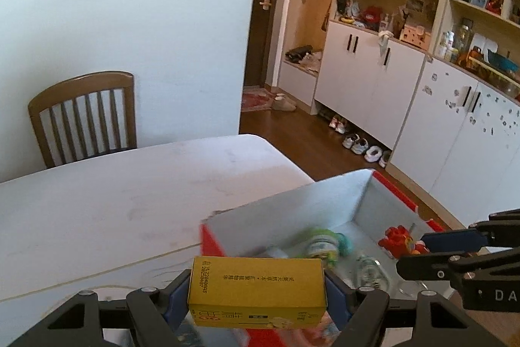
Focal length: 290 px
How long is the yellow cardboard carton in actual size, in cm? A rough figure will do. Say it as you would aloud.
Seven centimetres
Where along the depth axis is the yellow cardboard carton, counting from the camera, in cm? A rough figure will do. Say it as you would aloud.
Thirteen centimetres
